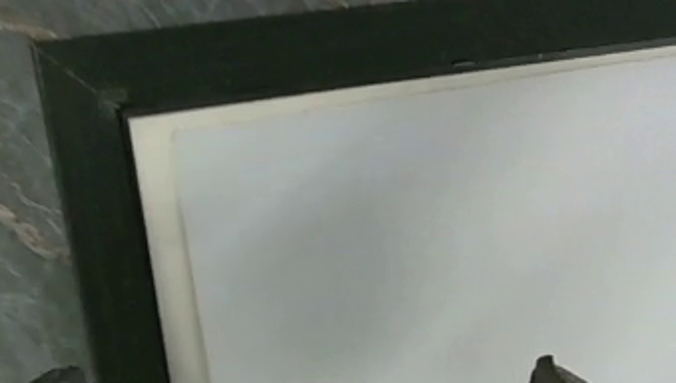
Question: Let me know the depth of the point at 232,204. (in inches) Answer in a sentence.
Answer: The point at 232,204 lies at roughly 7.9 inches from the camera.

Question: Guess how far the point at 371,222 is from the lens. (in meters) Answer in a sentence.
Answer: In camera coordinates, the point at 371,222 has a depth of 0.218 meters.

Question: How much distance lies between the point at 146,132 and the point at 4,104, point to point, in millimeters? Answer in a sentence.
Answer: The estimated distance from the point at 4,104 to the point at 146,132 is 32 millimeters.

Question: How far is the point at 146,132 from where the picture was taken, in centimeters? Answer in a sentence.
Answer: The depth of the point at 146,132 is 18.9 centimeters.

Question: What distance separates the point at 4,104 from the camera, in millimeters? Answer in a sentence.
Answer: From the lens, the point at 4,104 is about 191 millimeters away.

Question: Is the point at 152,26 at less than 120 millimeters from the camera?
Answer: no

